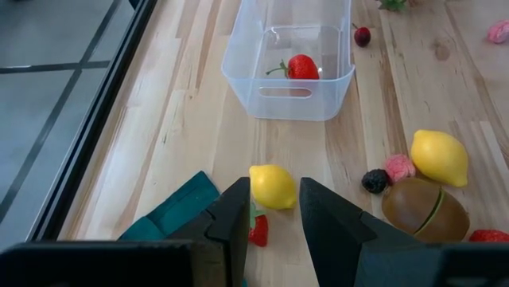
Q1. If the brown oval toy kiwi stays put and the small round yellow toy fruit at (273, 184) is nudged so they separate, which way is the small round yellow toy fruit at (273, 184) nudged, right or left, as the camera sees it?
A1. left

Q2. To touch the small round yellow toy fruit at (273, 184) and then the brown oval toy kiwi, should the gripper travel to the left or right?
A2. right

